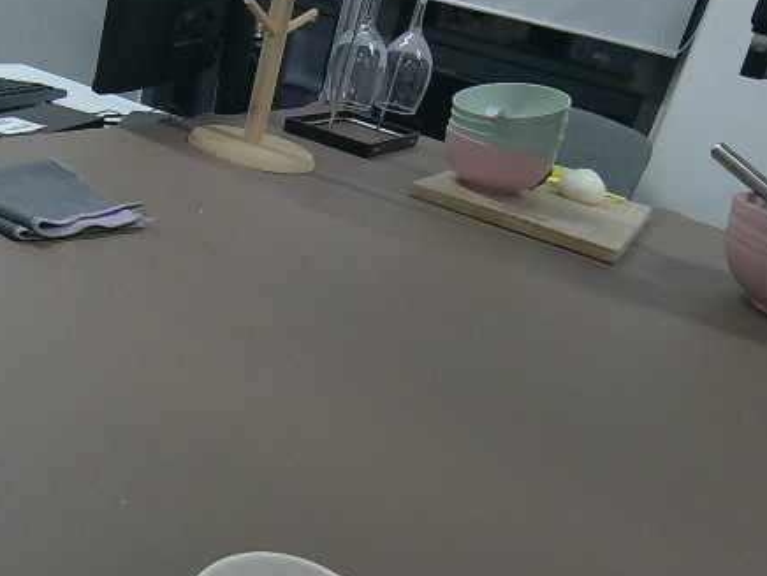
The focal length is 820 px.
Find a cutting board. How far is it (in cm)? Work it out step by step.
Pixel: (598, 233)
Endpoints: (417, 198), (636, 235)
Apparent size = sqrt((636 - 417)**2 + (235 - 198)**2) = 222 px
Real size ~ 25.6 cm
Depth = focal length * real size / apparent size = 820 * 25.6 / 222 = 94.6 cm
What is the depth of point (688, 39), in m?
2.144
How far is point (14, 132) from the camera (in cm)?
93.2
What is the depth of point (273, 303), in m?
0.561
